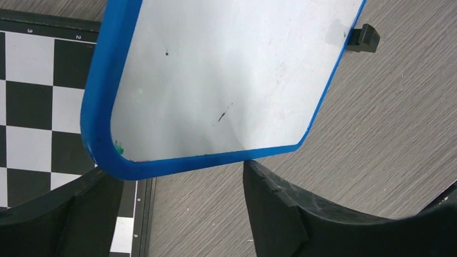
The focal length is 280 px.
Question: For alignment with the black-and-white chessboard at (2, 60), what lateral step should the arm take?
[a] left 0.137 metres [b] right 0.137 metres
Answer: [a] left 0.137 metres

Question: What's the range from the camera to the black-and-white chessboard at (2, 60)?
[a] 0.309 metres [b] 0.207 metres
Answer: [b] 0.207 metres

